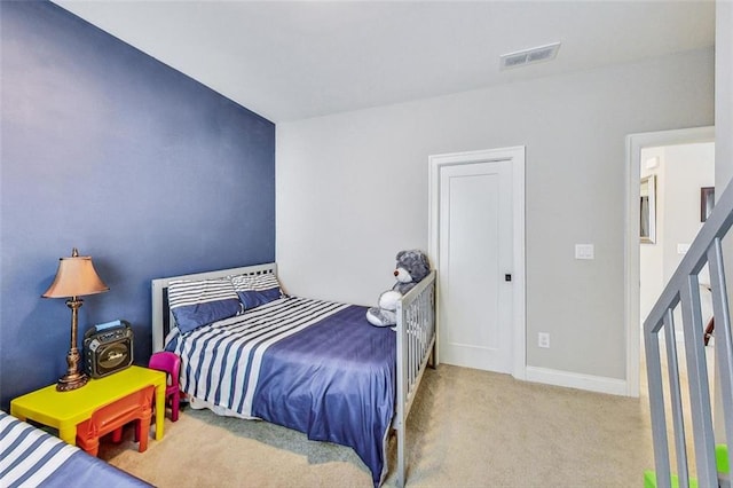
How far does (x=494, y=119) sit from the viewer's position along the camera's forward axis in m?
2.70

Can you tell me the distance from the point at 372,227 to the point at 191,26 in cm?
207

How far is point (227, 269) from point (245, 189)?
0.85 m

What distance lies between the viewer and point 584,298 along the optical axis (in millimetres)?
2490

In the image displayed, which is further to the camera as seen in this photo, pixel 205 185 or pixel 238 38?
pixel 205 185

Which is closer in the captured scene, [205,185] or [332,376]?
[332,376]

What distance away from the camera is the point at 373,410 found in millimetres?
1572

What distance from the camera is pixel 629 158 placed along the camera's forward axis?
2322 mm

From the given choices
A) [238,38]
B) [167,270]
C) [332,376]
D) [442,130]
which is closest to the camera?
[332,376]

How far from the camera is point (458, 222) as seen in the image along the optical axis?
114 inches

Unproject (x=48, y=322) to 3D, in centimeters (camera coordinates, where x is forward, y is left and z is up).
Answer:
(180, 186, -46)

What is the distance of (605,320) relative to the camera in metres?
2.44

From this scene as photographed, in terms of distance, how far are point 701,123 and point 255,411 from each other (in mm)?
3594

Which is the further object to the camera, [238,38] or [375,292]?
[375,292]

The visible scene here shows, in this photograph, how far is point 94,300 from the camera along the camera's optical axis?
2.00 meters

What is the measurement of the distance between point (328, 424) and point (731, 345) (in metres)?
1.61

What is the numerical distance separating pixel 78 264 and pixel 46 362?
0.65m

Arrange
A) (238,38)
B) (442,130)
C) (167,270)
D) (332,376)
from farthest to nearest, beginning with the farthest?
(442,130) > (167,270) > (238,38) > (332,376)

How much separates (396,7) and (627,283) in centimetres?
254

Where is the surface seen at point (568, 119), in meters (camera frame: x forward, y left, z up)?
(2.49, -1.64, 1.01)

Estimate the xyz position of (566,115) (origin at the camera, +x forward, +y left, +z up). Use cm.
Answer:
(250, -162, 105)

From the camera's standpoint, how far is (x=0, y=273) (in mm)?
1619

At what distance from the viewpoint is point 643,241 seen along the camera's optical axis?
377 centimetres
